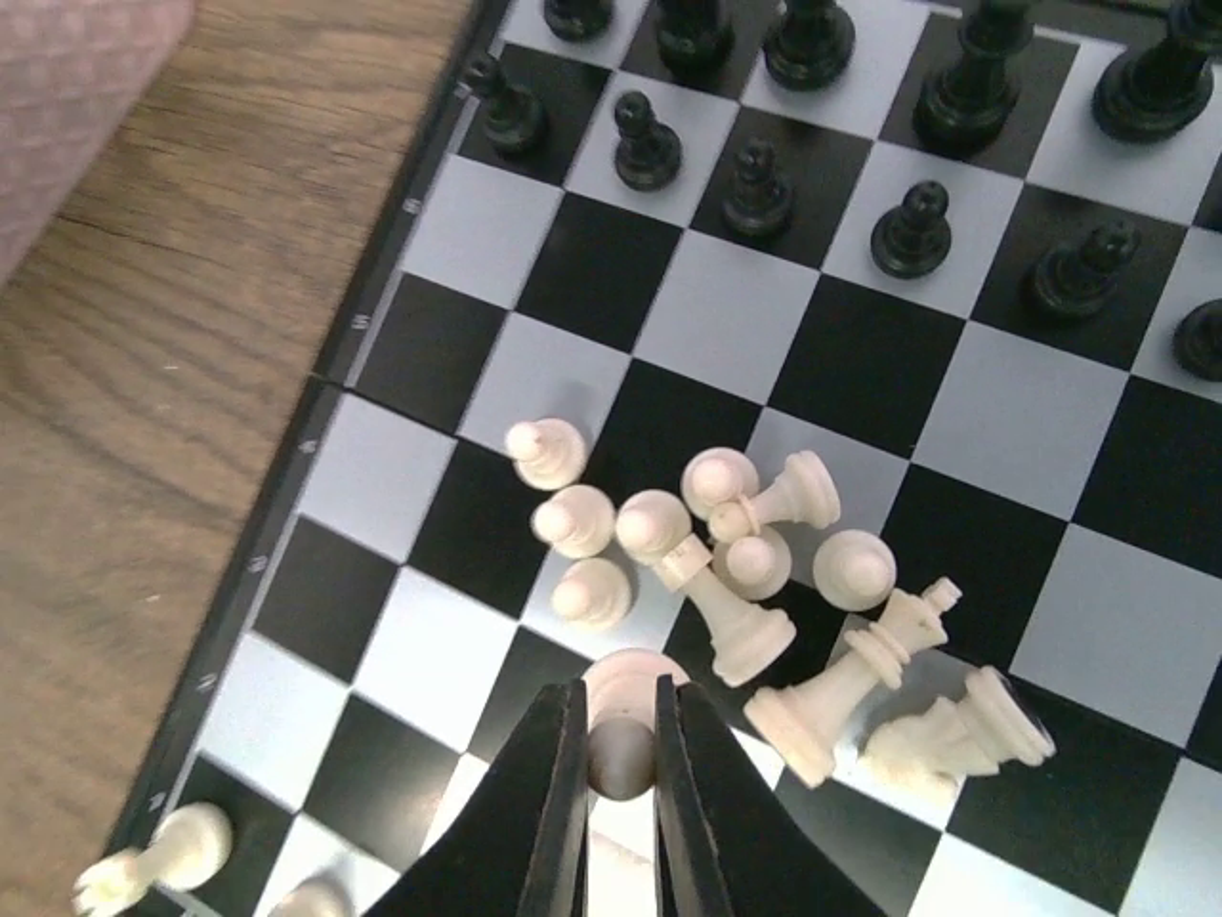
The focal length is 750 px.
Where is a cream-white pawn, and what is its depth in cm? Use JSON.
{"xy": [854, 562], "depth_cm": 13.2}
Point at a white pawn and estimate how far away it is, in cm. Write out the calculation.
Location: (804, 495)
Edge pixels: (724, 502), (832, 486)
Size in pixels = √((832 − 724)² + (502 − 486)²) = 109 px
Physical size ≈ 2.1 cm
Distance = focal length × physical size / size in pixels = 750 × 2.1 / 109 = 14.4 cm
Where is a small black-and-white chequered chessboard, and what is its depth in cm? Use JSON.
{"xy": [1037, 467], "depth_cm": 14.6}
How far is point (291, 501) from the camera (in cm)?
18.4
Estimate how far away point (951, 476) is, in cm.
15.0
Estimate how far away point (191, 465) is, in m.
0.21
